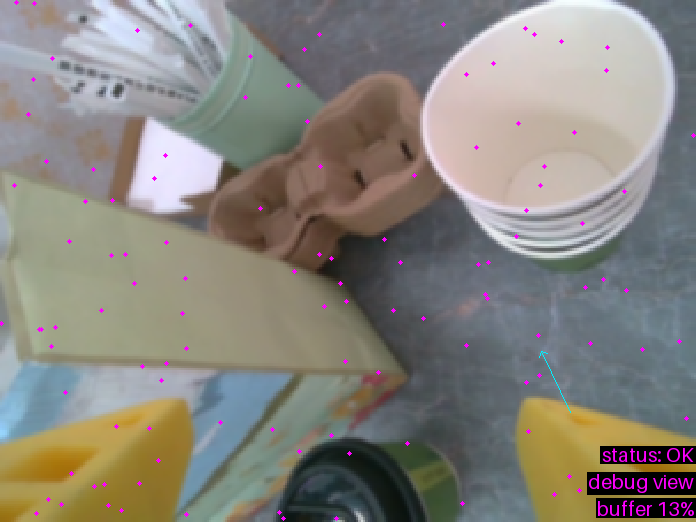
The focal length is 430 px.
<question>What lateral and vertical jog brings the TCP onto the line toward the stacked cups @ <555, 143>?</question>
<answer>right 11.7 cm, then up 2.5 cm</answer>
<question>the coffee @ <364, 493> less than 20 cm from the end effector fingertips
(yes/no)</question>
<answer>yes</answer>
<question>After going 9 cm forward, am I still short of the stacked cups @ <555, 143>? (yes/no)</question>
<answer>yes</answer>
